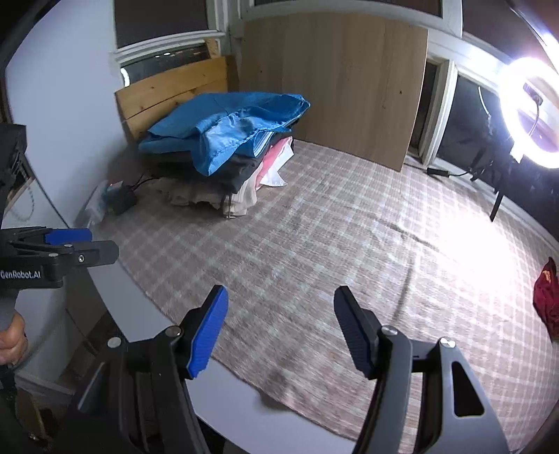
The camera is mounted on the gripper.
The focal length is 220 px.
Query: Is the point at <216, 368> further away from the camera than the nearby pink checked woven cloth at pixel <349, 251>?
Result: No.
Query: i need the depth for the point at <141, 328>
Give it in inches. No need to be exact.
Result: Close to 10 in.
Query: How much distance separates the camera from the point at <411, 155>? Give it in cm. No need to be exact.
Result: I'd say 55 cm.
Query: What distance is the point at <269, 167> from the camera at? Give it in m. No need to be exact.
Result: Maybe 0.42 m.
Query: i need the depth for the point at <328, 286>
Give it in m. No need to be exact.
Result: 0.29 m.
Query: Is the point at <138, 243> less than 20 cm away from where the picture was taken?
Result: No.
